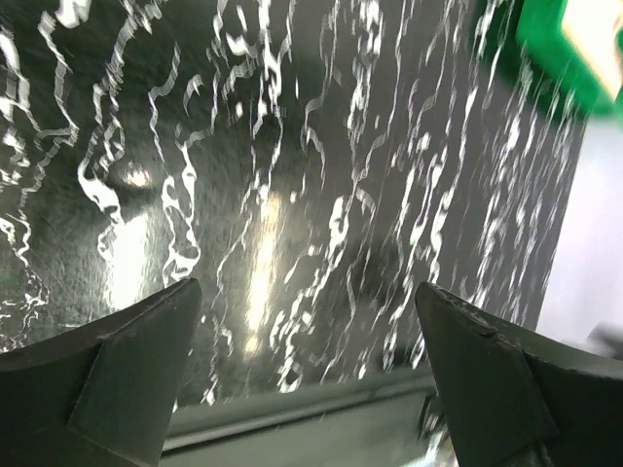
Checking: how far is the surface at column 298, row 89 from the surface at column 467, row 388 in cm? Digits only.
29.4
What's the z-distance of the surface at column 561, row 242 from the camera in cm? Digits only.
74.4
distance camera the surface at column 330, row 181
Measure in cm. Digits only.
37.4
How far back from the lens is the surface at column 467, row 388 in cm? Digits only.
10.1
Tell me if the surface at column 298, row 89 is beyond 42 centimetres from the camera.
No.
whats closer to the camera the surface at column 47, row 35 or the surface at column 562, row 404
surface at column 562, row 404
